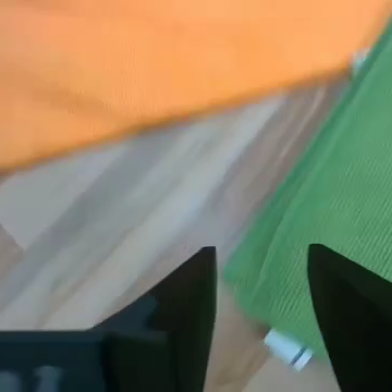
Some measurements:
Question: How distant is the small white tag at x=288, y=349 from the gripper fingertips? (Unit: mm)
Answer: 72 mm

